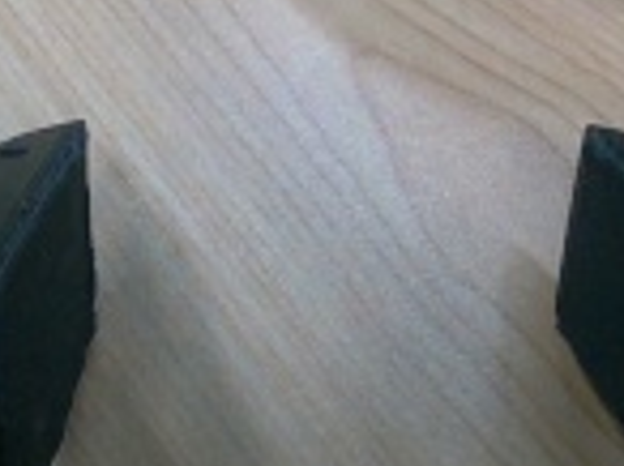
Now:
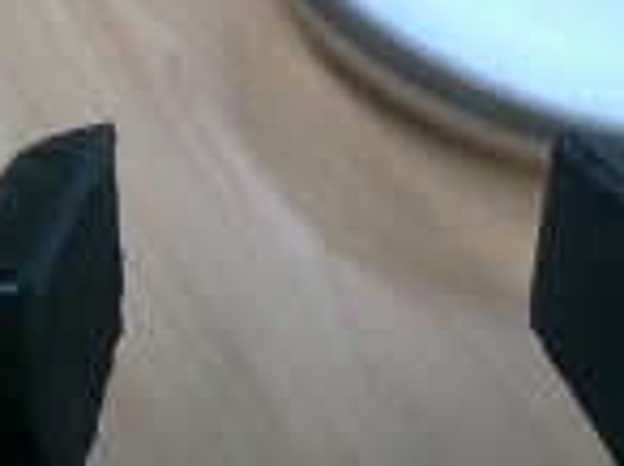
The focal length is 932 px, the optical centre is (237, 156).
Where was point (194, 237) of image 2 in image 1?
[150, 49]
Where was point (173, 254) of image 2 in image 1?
[118, 75]
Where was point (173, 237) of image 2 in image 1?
[117, 51]
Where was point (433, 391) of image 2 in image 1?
[540, 255]
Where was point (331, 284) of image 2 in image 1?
[365, 105]
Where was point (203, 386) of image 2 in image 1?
[170, 268]
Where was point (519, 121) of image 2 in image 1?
out of view
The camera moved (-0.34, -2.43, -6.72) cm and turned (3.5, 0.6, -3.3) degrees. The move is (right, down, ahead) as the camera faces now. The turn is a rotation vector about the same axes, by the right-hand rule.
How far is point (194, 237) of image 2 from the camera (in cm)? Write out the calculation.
In image 1: (150, 49)
Lens distortion: small
With the camera's turn undone = (150, 49) rotated by (-3.5, -0.6, 3.3) degrees = (145, 101)
Disparity in y = 101 - 237 = -136 px
Pixels from centre = 101 - 156 = -55 px
Depth = (focal length · move down - pixels from centre · move ahead) / disparity = (932 · (-2.43) - (-55) · (-6.72)) / (-136) = (-2264.76 - 369.6) / (-136) = -2634.36 / (-136) = 19.4 cm
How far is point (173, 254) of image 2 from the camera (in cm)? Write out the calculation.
In image 1: (118, 75)
Lens distortion: small
With the camera's turn undone = (118, 75) rotated by (-3.5, -0.6, 3.3) degrees = (112, 125)
Disparity in y = 125 - 254 = -129 px
Pixels from centre = 125 - 156 = -31 px
Depth = (focal length · move down - pixels from centre · move ahead) / disparity = (932 · (-2.43) - (-31) · (-6.72)) / (-129) = (-2264.76 - 208.32) / (-129) = -2473.08 / (-129) = 19.2 cm
